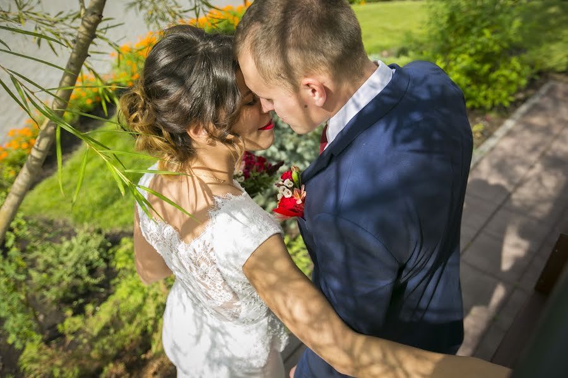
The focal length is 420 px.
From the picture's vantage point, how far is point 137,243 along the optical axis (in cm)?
230

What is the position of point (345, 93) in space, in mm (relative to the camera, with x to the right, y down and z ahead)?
(253, -393, 1710)

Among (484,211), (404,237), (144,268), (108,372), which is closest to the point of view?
(404,237)

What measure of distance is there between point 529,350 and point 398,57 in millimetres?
7246

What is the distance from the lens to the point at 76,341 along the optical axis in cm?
340

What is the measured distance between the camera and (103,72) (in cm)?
645

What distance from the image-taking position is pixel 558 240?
10.5 ft

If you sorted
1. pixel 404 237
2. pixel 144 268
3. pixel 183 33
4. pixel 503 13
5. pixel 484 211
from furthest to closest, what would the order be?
pixel 503 13 > pixel 484 211 > pixel 144 268 > pixel 183 33 > pixel 404 237

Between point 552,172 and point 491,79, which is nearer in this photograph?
point 552,172

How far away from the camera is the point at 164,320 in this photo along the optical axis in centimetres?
262

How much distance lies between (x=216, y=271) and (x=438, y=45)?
5.41 meters

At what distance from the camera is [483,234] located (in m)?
4.36

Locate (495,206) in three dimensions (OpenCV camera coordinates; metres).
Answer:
(2.38, 0.20, 4.68)

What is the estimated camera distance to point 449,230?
1823 mm

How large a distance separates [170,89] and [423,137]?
1.05m

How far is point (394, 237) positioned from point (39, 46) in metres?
1.89

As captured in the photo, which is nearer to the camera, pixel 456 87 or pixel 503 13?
pixel 456 87

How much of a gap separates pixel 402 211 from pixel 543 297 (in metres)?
2.41

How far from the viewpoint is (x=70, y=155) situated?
533 centimetres

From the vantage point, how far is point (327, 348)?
1490mm

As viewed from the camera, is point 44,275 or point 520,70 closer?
point 44,275

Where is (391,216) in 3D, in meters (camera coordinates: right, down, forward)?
(0.38, 0.10, 1.47)

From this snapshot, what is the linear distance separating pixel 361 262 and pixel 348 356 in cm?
33
